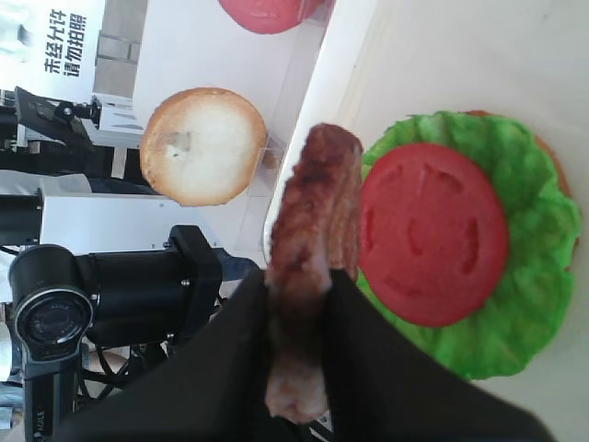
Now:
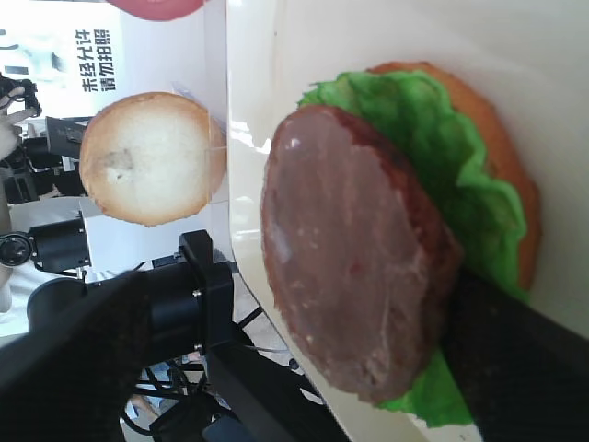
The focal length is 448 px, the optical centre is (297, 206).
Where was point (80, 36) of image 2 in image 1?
[55, 16]
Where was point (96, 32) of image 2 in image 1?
[72, 16]
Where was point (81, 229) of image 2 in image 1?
[39, 207]
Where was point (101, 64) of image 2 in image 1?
[69, 48]
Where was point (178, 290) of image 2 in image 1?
[168, 275]
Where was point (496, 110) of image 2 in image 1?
[555, 157]
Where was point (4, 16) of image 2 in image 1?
out of view
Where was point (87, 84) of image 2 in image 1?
[50, 64]
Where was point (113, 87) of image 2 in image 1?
[77, 73]
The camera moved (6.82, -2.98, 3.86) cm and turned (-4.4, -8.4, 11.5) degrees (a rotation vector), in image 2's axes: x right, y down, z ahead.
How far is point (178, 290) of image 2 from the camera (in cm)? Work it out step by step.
In image 1: (168, 275)
Lens distortion: small
Without the rotation = (168, 275) rotated by (4.4, 8.4, -11.5) degrees = (249, 256)
Shift in x = 249 - 178 = 71 px
Pixels from centre = 249 - 297 = -48 px
Depth = (focal length * move right - pixels from centre * move ahead) / shift = (448 * 6.82 - (-48) * 3.86) / 71 = (3055.36 - (-185.28)) / 71 = 3240.64 / 71 = 45.6 cm
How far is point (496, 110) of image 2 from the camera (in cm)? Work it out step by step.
In image 1: (555, 157)
Lens distortion: small
Without the rotation = (555, 157) rotated by (4.4, 8.4, -11.5) degrees = (635, 51)
Shift in x = 635 - 496 = 139 px
Pixels from centre = 635 - 297 = 338 px
Depth = (focal length * move right - pixels from centre * move ahead) / shift = (448 * 6.82 - 338 * 3.86) / 139 = (3055.36 - 1304.68) / 139 = 1750.68 / 139 = 12.6 cm
